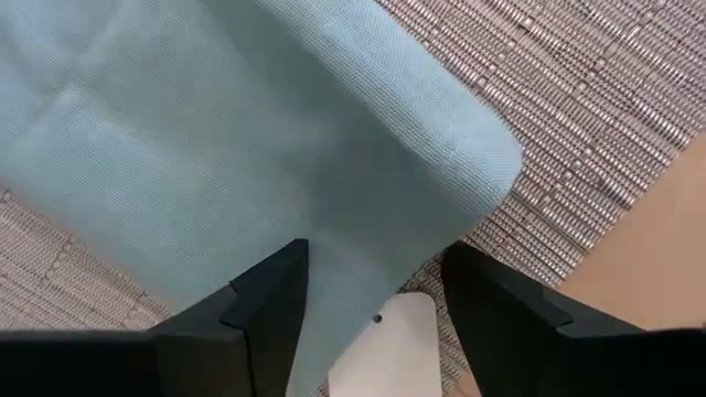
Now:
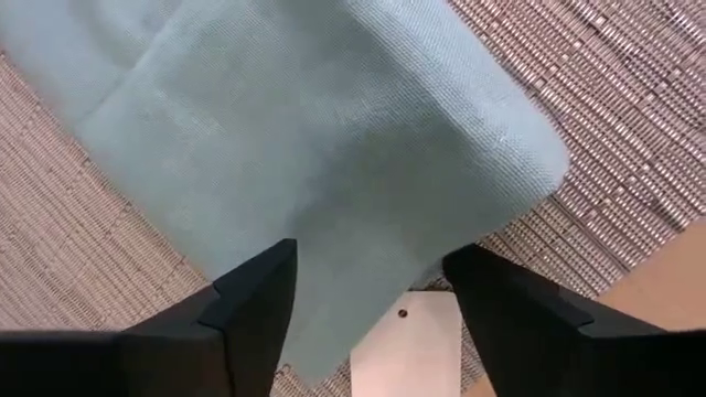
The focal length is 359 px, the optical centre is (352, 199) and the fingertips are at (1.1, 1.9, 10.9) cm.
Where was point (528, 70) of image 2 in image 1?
[470, 70]
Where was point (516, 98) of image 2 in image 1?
[465, 102]
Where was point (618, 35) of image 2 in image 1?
[545, 33]
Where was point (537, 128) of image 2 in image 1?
[490, 129]
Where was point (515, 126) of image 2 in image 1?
[469, 130]
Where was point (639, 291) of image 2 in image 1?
[599, 272]
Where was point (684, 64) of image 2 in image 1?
[606, 54]
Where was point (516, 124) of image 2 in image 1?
[470, 128]
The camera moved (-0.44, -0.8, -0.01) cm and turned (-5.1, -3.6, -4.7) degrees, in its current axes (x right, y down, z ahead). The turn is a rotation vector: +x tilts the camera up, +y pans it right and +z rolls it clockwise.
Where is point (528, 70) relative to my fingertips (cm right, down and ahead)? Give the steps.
Same point in image 1: (470, 70)
Lens distortion: small
Without the rotation = (470, 70) rotated by (5.1, 3.6, 4.7) degrees = (513, 41)
Disparity in y = 41 - 70 = -29 px
Pixels from centre = 41 - 199 = -158 px
Depth = (focal length * move down - pixels from centre * move ahead) / disparity = (359 * (-0.8) - (-158) * (-0.01)) / (-29) = (-287.2 - 1.58) / (-29) = -288.78 / (-29) = 10.0 cm
Right of the camera ≈ 5.0 cm
Down from the camera ≈ -3.7 cm
From the fingertips = (right, down, depth) - fingertips = (5.0, -3.7, 10.0) - (1.1, 1.9, 10.9) = (3.9, -5.6, -0.9) cm
Between the fingers? no
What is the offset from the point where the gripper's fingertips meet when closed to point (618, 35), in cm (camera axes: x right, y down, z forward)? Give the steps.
Same point in image 1: (545, 33)
Lens distortion: small
Without the rotation = (545, 33) rotated by (5.1, 3.6, 4.7) degrees = (601, 4)
Disparity in y = 4 - 35 = -31 px
Pixels from centre = 4 - 199 = -195 px
Depth = (focal length * move down - pixels from centre * move ahead) / disparity = (359 * (-0.8) - (-195) * (-0.01)) / (-31) = (-287.2 - 1.95) / (-31) = -289.15 / (-31) = 9.3 cm
Right of the camera = (x - centre x) * depth / focal length = (618 - 352) * 9.3 / 359 = 6.9 cm
Down from the camera = (y - centre y) * depth / focal length = (35 - 199) * 9.3 / 359 = -4.2 cm
From the fingertips = (right, down, depth) - fingertips = (6.9, -4.2, 9.3) - (1.1, 1.9, 10.9) = (5.8, -6.1, -1.6) cm
Between the fingers? no
